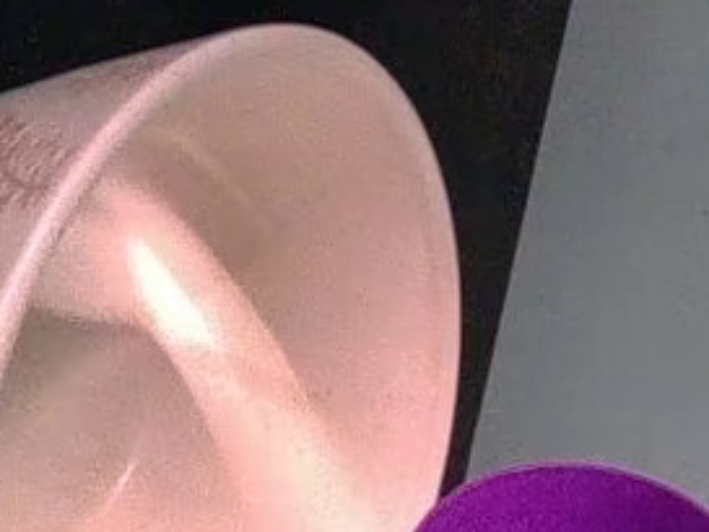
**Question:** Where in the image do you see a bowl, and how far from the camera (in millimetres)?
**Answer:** (x=58, y=445), 223 millimetres

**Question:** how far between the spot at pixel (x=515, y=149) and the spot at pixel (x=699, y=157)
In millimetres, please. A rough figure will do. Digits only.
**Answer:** 363

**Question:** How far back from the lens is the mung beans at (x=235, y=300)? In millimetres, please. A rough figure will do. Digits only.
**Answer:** mung beans not found

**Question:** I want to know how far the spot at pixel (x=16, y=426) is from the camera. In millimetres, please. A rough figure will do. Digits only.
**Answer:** 212

